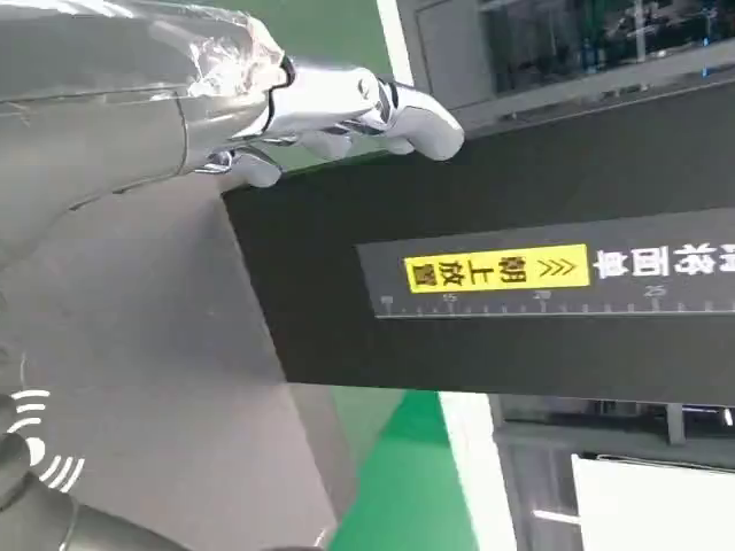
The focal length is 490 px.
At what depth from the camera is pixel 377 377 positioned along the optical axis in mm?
309

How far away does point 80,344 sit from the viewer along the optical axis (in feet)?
0.73

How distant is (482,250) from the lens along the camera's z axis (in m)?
0.25

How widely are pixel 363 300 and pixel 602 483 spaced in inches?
102.80

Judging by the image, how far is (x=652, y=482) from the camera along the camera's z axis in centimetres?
230.4

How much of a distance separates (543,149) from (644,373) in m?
0.12

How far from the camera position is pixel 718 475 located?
2.16 metres

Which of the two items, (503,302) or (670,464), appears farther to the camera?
(670,464)

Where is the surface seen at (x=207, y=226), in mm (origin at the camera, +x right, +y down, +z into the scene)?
(-99, -30, 299)

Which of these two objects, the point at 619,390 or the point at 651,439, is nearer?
the point at 619,390

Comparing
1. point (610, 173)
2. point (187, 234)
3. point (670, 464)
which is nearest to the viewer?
point (610, 173)

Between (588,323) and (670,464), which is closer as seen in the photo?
(588,323)

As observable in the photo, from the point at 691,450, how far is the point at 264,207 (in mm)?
2553

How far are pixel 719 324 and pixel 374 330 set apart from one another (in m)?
0.17

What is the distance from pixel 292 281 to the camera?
1.022ft

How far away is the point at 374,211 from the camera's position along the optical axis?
10.47 inches

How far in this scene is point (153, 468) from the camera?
25.4cm

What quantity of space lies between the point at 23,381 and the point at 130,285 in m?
0.07

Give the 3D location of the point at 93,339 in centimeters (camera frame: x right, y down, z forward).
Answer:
(-13.2, 3.1, 22.8)

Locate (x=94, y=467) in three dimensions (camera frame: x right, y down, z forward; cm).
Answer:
(-13.0, 9.1, 22.4)

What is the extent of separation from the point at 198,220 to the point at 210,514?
17.7 cm

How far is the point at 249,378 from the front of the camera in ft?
1.06

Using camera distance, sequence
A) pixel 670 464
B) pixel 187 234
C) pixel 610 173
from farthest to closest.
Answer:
pixel 670 464 > pixel 187 234 > pixel 610 173
